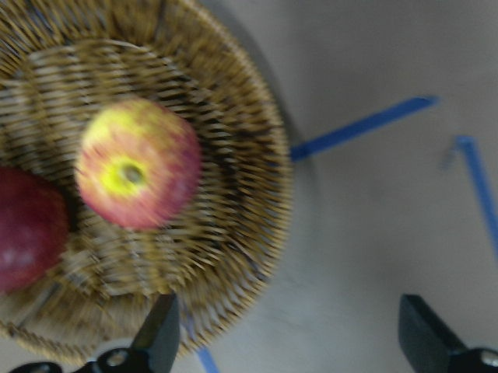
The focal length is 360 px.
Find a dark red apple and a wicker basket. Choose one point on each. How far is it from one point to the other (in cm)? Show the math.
Dark red apple: at (33, 211), depth ~ 22.6 cm
Wicker basket: at (75, 57), depth ~ 23.9 cm
Difference in the image plane ~ 10.3 cm
Depth difference = 23.9 - 22.6 = 1.3 cm
Total distance = sqrt(difference in the image plane**2 + depth difference**2) = sqrt(10.3**2 + 1.3**2) = 10.4 cm
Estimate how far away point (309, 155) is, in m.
0.256
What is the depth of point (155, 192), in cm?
20.8
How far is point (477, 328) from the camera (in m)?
0.283
